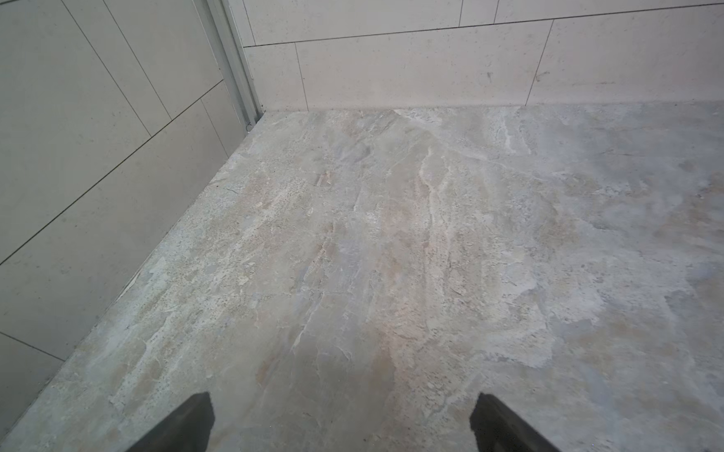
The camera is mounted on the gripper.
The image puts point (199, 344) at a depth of 184 millimetres.
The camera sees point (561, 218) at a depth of 231 millimetres.
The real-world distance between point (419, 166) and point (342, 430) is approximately 231 millimetres.
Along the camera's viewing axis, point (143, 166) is 288 millimetres out.
